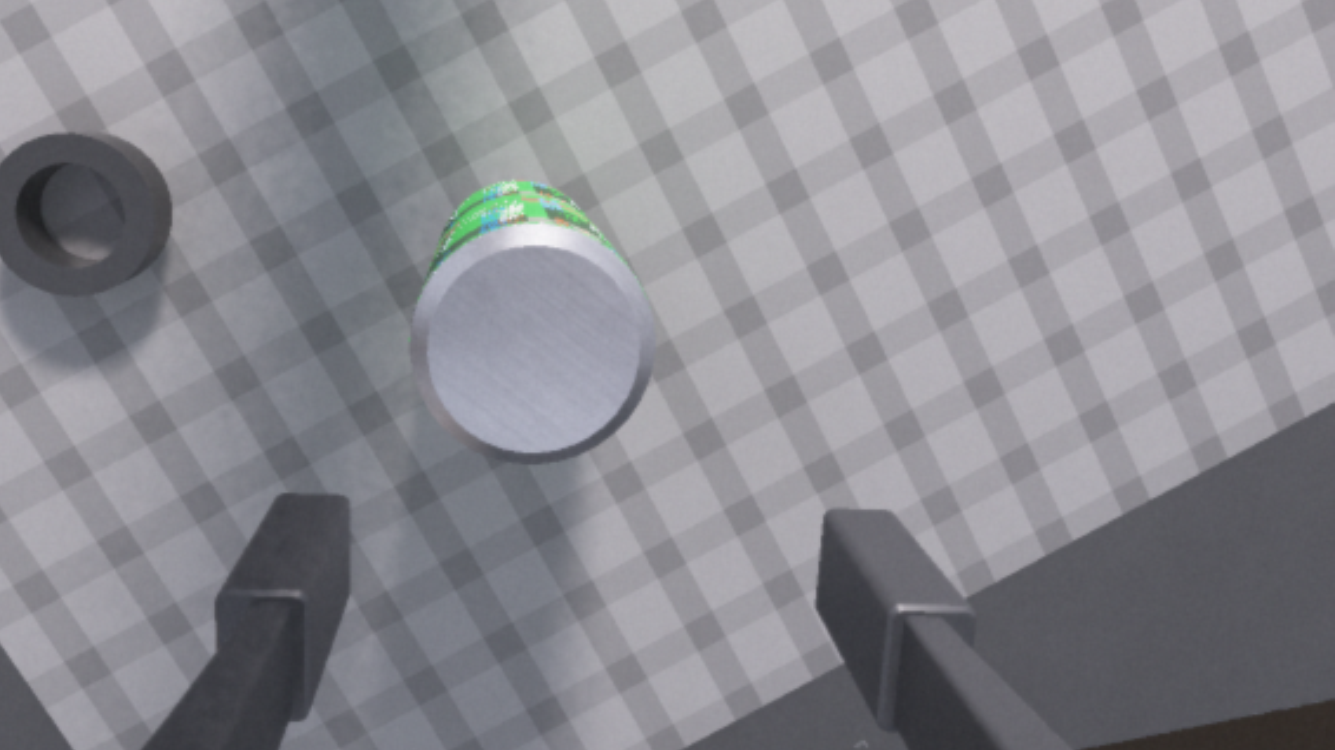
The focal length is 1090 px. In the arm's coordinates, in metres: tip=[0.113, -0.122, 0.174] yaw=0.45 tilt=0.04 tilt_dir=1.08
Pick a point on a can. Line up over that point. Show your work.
Can: pixel (529, 329)
Spot straight below the gripper: (550, 383)
Offset right in the picture ≈ -0.005 m
Offset up in the picture ≈ 0.012 m
Picture right, in the arm's axes = (cos(yaw), sin(yaw)) = (cos(0.45), sin(0.45)) = (0.900, 0.435)
Picture up, in the arm's axes = (-sin(yaw), cos(yaw)) = (-0.435, 0.900)
Move = offset right × picture right + offset up × picture up = -0.005 × (0.900, 0.435) + 0.012 × (-0.435, 0.900) = (-0.010, 0.009) m
Goal = tip + move = (0.113, -0.122) + (-0.010, 0.009) = (0.103, -0.113) m
Distance to move = √((-0.010)² + 0.009²) = 0.013 m
Lined up already (within 0.02 m)? 0.013 < 0.02, so yes
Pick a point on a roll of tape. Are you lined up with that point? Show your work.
Roll of tape: pixel (31, 234)
Spot straight below the gripper: (550, 383)
Offset right in the picture ≈ -0.154 m
Offset up in the picture ≈ 0.011 m
Picture right, in the arm's axes = (cos(yaw), sin(yaw)) = (cos(0.45), sin(0.45)) = (0.900, 0.435)
Picture up, in the arm's axes = (-sin(yaw), cos(yaw)) = (-0.435, 0.900)
Move = offset right × picture right + offset up × picture up = -0.154 × (0.900, 0.435) + 0.011 × (-0.435, 0.900) = (-0.143, -0.057) m
Goal = tip + move = (0.113, -0.122) + (-0.143, -0.057) = (-0.030, -0.179) m
Distance to move = √((-0.143)² + (-0.057)²) = 0.154 m
Lined up (within 0.02 m)? 0.154 ≥ 0.02, so no
